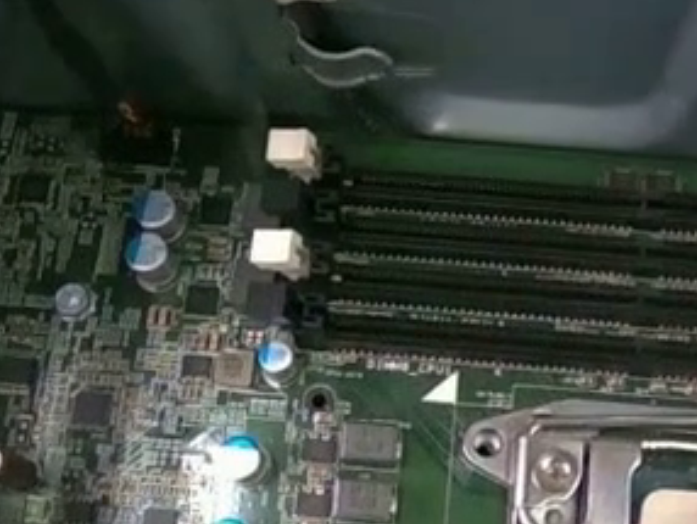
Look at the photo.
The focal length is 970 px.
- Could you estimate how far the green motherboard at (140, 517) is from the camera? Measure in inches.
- Maybe 7.1 inches.
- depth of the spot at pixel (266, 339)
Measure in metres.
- Close to 0.183 metres.
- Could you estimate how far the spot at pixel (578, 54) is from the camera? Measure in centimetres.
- I'd estimate 18.0 centimetres.
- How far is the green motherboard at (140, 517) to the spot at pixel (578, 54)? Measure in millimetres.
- It's about 118 millimetres.
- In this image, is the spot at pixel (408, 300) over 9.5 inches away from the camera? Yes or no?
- No
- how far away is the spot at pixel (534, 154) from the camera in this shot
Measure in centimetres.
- Around 20.0 centimetres.
